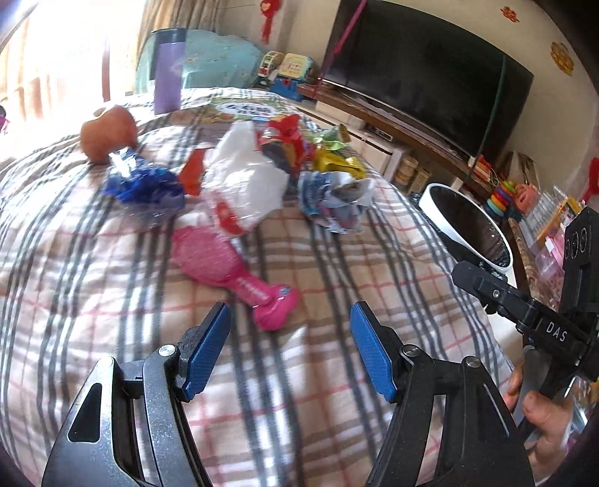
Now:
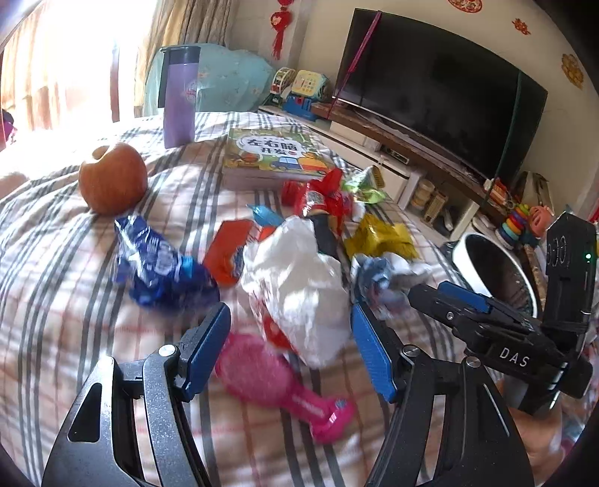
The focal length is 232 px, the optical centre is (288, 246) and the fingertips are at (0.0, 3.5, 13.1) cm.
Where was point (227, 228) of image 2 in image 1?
[198, 154]
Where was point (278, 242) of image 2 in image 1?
[227, 140]
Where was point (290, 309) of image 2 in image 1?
[232, 182]
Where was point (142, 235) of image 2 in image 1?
[131, 157]
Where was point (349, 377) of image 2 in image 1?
[297, 273]
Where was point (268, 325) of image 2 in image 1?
[220, 211]
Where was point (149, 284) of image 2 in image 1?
[131, 179]
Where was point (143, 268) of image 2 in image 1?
[128, 172]
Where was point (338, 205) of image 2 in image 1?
[296, 143]
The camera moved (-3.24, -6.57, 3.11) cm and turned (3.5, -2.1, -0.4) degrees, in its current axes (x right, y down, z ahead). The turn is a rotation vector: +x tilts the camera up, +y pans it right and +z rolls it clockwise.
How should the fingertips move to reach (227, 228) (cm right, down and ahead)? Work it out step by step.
In image 1: (198, 154)
Lens distortion: too large to triangulate
Estimated depth ≈ 18.4 cm
Right of the camera = (x - centre x) * depth / focal length = (227 - 288) * 18.4 / 232 = -4.8 cm
Down from the camera = (y - centre y) * depth / focal length = (228 - 246) * 18.4 / 232 = -1.4 cm
From the fingertips = (right, down, depth) - fingertips = (-4.8, -1.4, 18.4) - (0.0, 3.5, 13.1) = (-4.8, -4.9, 5.3) cm
Between the fingers? no
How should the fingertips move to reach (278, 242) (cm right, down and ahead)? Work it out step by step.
In image 1: (227, 140)
Lens distortion: too large to triangulate
Estimated depth ≈ 12.6 cm
Right of the camera = (x - centre x) * depth / focal length = (278 - 288) * 12.6 / 232 = -0.5 cm
Down from the camera = (y - centre y) * depth / focal length = (242 - 246) * 12.6 / 232 = -0.2 cm
From the fingertips = (right, down, depth) - fingertips = (-0.5, -0.2, 12.6) - (0.0, 3.5, 13.1) = (-0.5, -3.7, -0.5) cm
Between the fingers? no
